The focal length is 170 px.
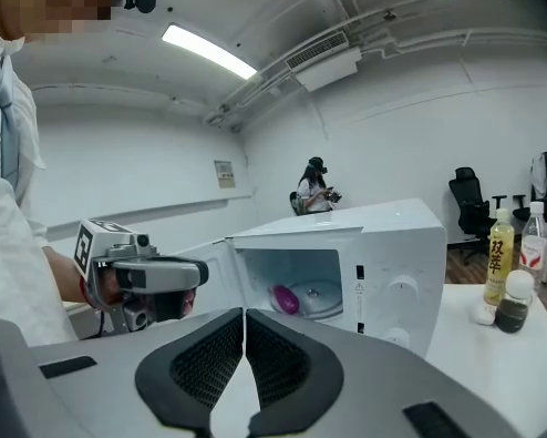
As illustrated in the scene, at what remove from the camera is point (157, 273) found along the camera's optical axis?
0.130 meters

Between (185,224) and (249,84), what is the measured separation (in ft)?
8.301

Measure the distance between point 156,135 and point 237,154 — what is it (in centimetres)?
167.0

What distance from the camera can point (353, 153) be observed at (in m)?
2.485

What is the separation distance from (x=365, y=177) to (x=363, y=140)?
575 millimetres

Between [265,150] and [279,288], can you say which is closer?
[279,288]

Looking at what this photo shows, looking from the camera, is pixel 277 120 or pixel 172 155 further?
pixel 277 120

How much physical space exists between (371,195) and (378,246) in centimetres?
272.5

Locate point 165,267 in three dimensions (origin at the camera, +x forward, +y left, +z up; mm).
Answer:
(133, 101, -46)

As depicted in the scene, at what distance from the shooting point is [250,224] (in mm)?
3441

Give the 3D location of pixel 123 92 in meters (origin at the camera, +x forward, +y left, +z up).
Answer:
(1.376, 1.902, 1.746)

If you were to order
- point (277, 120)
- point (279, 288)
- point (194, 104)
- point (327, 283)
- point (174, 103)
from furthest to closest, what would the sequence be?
1. point (277, 120)
2. point (194, 104)
3. point (174, 103)
4. point (327, 283)
5. point (279, 288)

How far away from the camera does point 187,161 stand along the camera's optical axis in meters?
2.402

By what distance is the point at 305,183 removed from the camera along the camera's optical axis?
7.166ft

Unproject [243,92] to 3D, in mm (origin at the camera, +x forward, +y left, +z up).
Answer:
(2450, 446, 2164)

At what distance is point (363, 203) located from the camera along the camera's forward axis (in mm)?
2564

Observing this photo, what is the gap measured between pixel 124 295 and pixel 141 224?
226.1cm

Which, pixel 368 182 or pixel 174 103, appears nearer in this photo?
pixel 174 103

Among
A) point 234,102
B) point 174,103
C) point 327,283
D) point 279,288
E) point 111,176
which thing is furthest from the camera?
point 234,102

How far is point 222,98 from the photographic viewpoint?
2443 millimetres

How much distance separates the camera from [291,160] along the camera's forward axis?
118.37 inches

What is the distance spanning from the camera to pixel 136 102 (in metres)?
1.654

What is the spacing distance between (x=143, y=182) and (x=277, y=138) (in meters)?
2.433
